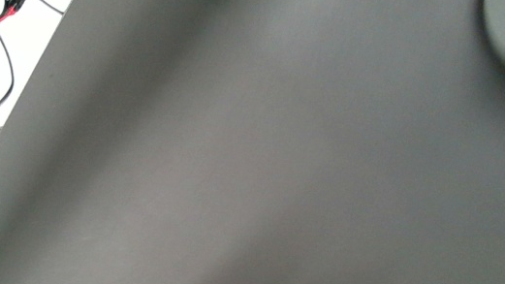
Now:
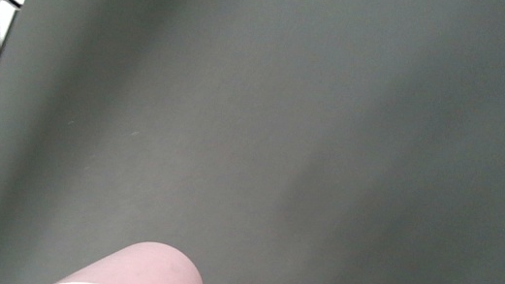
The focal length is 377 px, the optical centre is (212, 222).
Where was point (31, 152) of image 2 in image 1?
[0, 241]
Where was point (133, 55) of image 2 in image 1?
[86, 179]
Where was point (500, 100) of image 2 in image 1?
[372, 252]
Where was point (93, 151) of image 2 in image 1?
[51, 247]
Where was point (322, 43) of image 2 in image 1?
[235, 190]
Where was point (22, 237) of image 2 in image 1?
out of view
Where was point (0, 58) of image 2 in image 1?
out of view
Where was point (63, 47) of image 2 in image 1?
[31, 164]
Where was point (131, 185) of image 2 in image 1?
[80, 278]
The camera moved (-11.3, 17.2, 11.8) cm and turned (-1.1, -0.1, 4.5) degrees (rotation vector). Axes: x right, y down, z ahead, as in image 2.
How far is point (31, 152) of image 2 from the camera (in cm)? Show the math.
Same point in image 1: (0, 241)
Lens distortion: small
Without the rotation = (0, 241) rotated by (1.1, 0.1, -4.5) degrees = (3, 250)
Shift in y = 250 - 152 = 98 px
Pixels from centre = 250 - 222 = 28 px
Depth = (focal length * move down - pixels from centre * move ahead) / shift = (377 * 17.2 - 28 * 11.8) / 98 = (6484.4 - 330.4) / 98 = 6154 / 98 = 62.8 cm
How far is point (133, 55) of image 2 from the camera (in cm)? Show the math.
Same point in image 1: (86, 179)
Lens distortion: small
Without the rotation = (86, 179) rotated by (1.1, 0.1, -4.5) degrees = (83, 182)
Shift in y = 182 - 55 = 127 px
Pixels from centre = 182 - 222 = -40 px
Depth = (focal length * move down - pixels from centre * move ahead) / shift = (377 * 17.2 - (-40) * 11.8) / 127 = (6484.4 - (-472)) / 127 = 6956.4 / 127 = 54.8 cm
